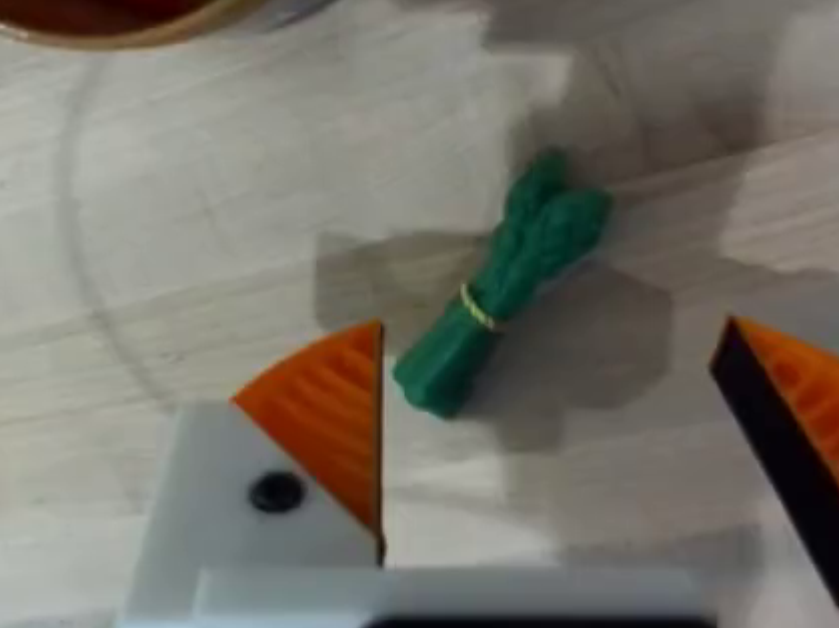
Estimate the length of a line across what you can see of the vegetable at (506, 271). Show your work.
True size ≈ 9.1 cm
Edge pixels: (403, 395), (577, 186)
Size in pixels = √((577 − 403)² + (395 − 186)²) = 272 px
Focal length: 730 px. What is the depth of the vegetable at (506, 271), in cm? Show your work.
Distance = focal length × true size ÷ size in pixels = 730 × 9.1 ÷ 272 = 24.4 cm
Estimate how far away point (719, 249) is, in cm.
24.4
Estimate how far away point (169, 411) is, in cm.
30.3
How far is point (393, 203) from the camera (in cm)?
25.9
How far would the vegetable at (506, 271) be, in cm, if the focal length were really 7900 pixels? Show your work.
Distance = focal length × true size ÷ size in pixels = 7900 × 9.1 ÷ 272 = 264.3 cm
